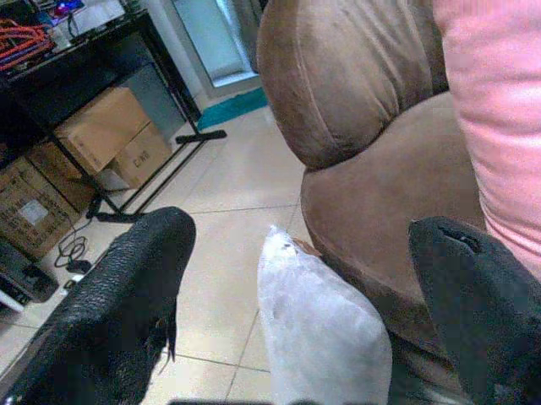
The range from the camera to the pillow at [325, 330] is 41 centimeters.
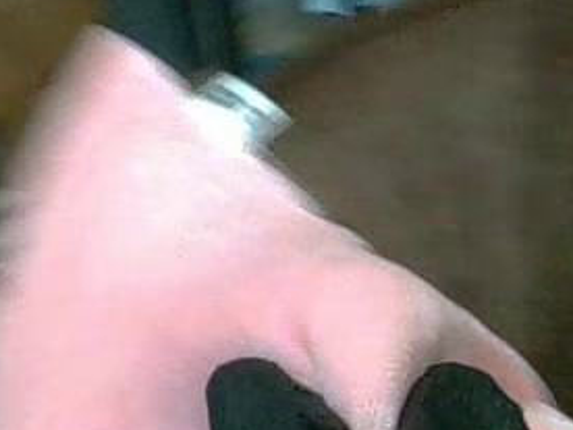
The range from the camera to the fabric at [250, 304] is 11 centimeters.
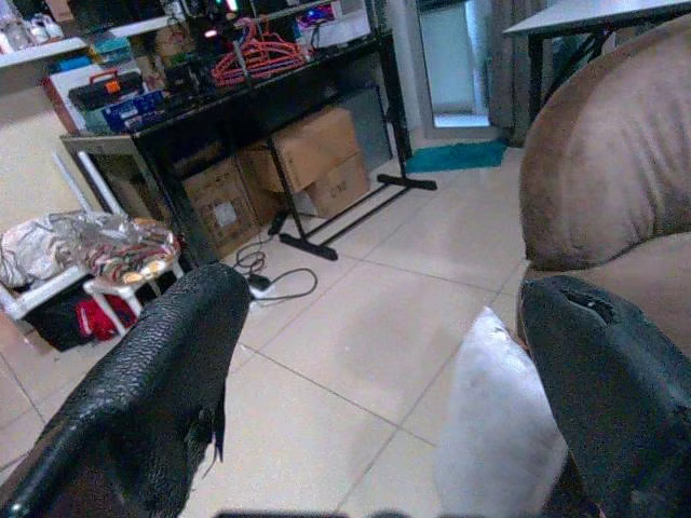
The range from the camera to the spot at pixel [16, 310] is 151 centimeters.
